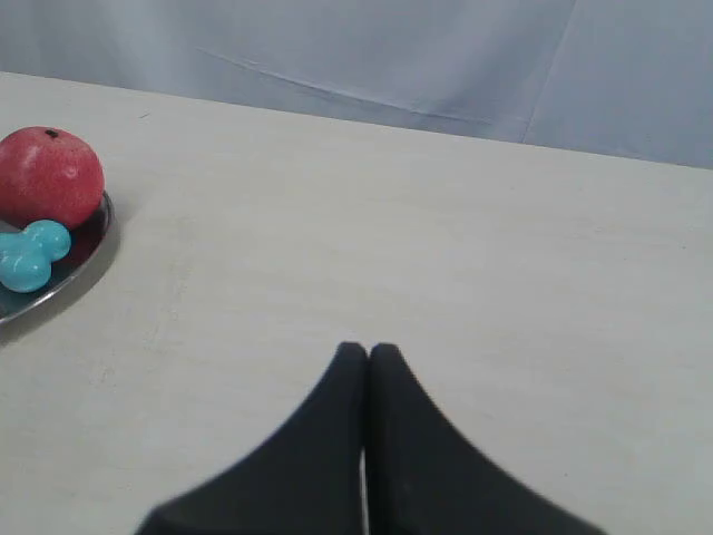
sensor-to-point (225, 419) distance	31.4 cm
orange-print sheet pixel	Not in view
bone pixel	(28, 260)
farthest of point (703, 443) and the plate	The plate
